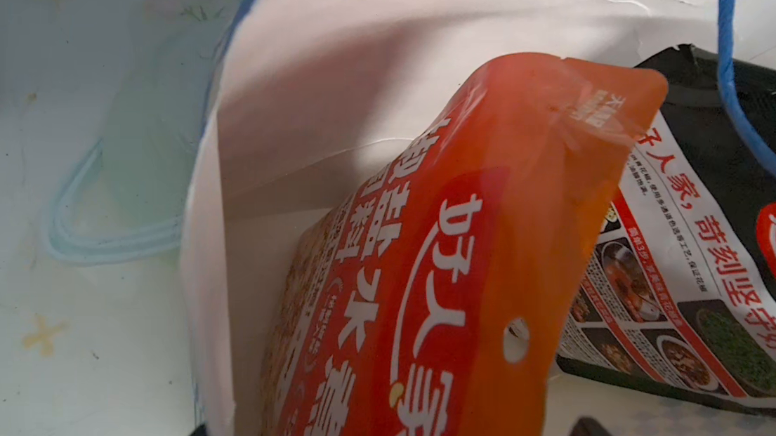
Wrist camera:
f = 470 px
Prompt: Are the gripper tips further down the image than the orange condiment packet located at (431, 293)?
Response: Yes

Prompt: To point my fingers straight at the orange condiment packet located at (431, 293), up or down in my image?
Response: Up

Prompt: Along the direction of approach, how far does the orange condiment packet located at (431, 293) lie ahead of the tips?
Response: 2.0cm

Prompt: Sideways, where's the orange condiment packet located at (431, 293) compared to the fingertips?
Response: Right by 0.8cm

